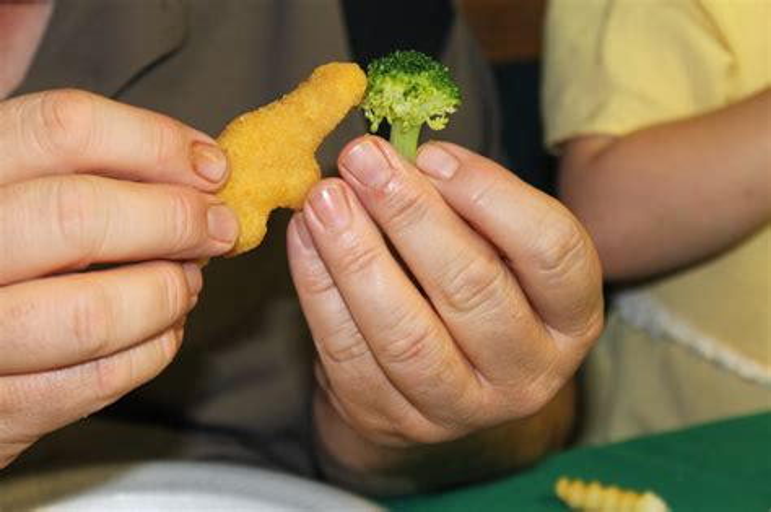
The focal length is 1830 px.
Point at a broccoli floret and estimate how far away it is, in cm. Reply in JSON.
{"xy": [409, 96], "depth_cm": 44.0}
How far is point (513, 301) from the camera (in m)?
0.48
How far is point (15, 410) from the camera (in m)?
0.45
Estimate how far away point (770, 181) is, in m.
0.63
